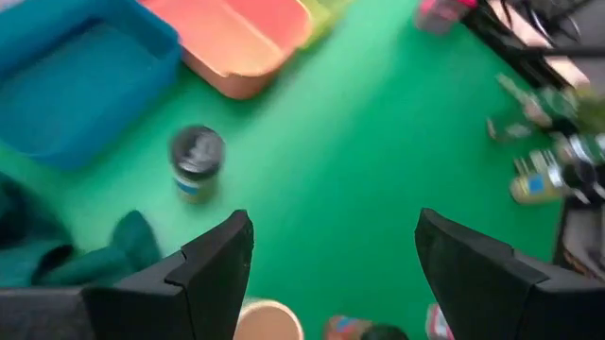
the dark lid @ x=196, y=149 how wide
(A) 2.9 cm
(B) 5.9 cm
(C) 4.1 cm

C

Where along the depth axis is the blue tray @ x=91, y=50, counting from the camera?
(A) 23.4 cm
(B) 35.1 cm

B

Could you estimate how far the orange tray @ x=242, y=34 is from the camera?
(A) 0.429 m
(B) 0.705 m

A

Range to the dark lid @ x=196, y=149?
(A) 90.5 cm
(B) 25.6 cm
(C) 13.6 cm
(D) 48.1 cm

B

